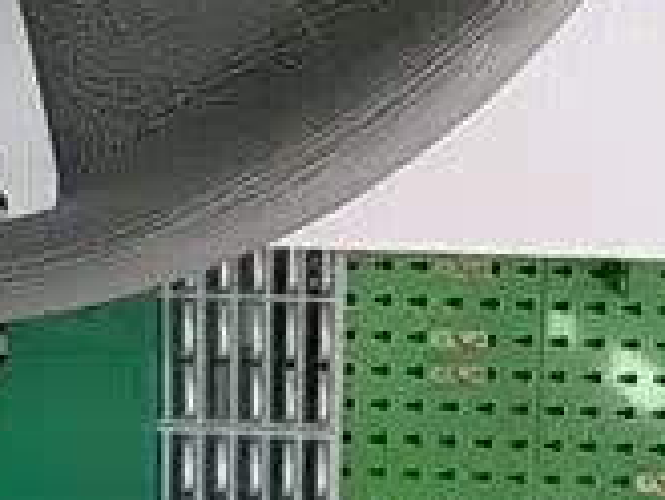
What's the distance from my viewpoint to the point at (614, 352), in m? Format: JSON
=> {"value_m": 1.21}
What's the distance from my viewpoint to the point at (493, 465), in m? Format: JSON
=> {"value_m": 1.23}
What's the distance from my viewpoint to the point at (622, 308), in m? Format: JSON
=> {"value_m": 1.20}
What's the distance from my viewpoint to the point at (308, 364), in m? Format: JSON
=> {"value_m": 1.08}
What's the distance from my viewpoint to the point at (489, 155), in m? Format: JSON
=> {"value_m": 0.34}
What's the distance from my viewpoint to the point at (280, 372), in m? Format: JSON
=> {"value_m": 1.08}
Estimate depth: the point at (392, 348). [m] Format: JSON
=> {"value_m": 1.23}
